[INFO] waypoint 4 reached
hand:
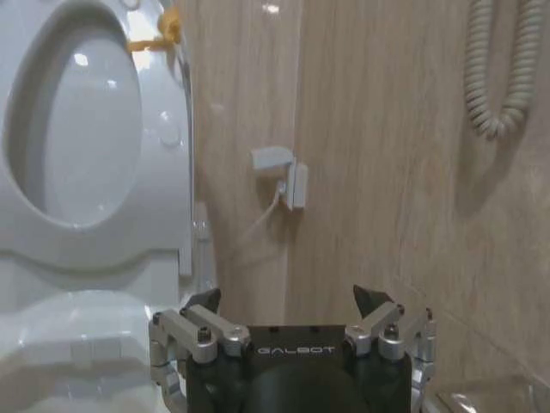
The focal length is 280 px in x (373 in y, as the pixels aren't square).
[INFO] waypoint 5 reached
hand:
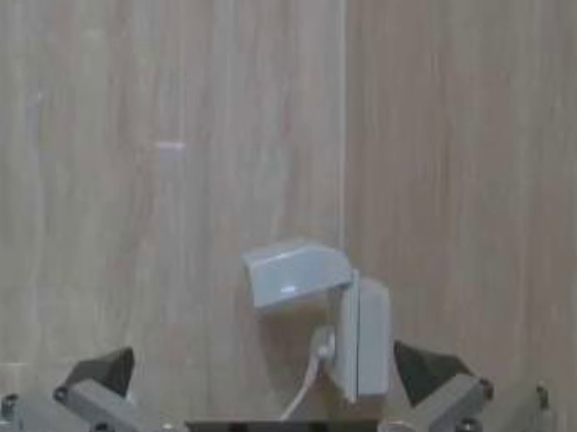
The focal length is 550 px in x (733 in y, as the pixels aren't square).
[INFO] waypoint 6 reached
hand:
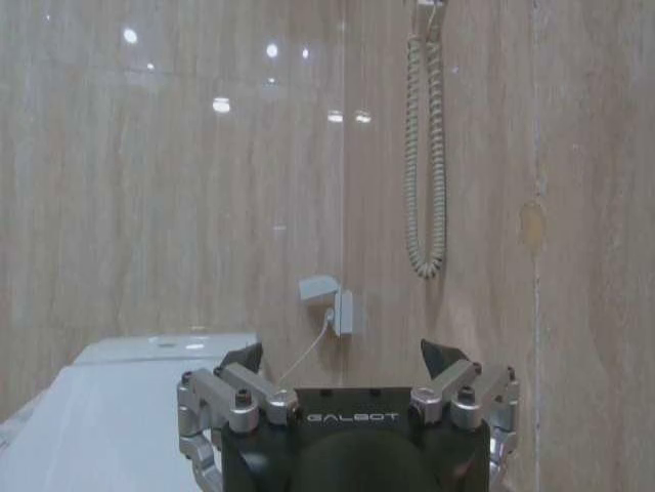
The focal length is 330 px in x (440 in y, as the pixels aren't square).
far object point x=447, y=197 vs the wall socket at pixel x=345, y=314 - the wall socket at pixel x=345, y=314
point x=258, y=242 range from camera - 100.9 cm
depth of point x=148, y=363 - 65.7 cm
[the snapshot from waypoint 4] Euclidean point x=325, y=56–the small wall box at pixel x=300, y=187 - 26.1 cm
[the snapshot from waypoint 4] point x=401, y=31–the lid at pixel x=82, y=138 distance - 57.0 cm
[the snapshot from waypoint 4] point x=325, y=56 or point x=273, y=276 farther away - point x=273, y=276
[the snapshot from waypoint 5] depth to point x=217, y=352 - 66.3 cm
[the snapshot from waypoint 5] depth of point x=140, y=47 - 67.2 cm
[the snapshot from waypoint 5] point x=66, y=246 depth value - 64.0 cm
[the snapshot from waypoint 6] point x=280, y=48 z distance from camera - 106.0 cm
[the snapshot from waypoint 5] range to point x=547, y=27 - 38.6 cm
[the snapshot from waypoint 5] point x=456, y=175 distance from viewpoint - 49.7 cm
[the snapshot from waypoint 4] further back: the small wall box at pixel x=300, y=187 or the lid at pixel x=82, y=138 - the small wall box
